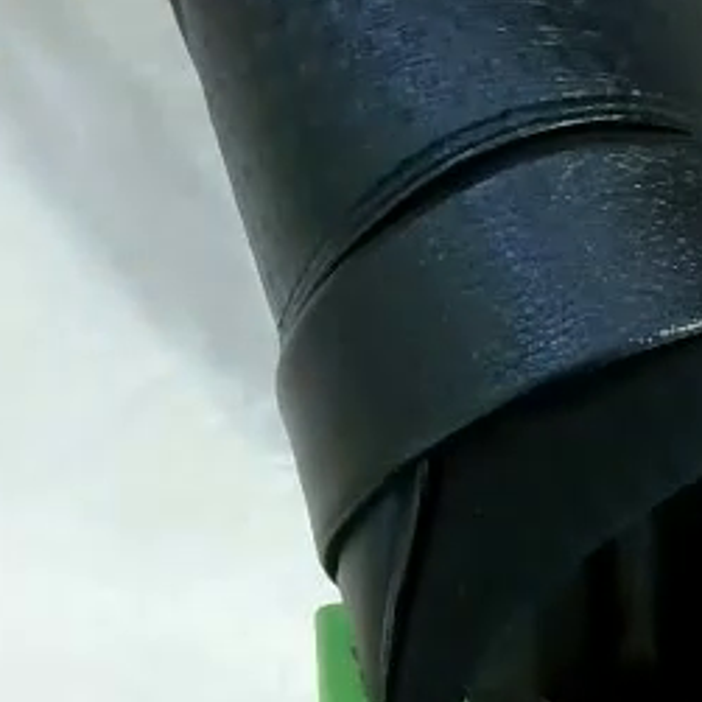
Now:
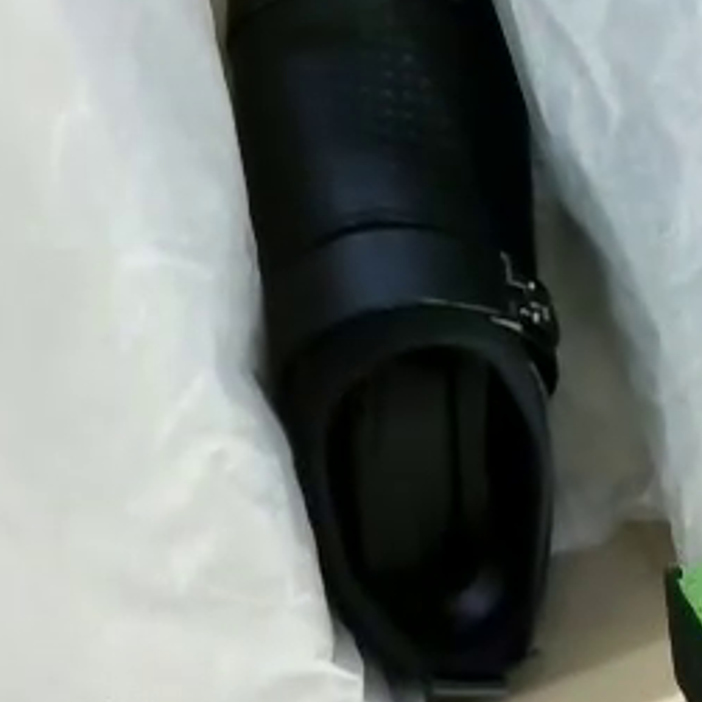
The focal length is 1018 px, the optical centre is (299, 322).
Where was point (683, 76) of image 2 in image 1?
hidden
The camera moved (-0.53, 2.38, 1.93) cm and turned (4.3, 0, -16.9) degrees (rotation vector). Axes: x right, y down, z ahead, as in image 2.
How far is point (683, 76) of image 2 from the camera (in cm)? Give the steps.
Match in image 1: hidden, so can't triangulate
Estimated depth ≈ 23.8 cm
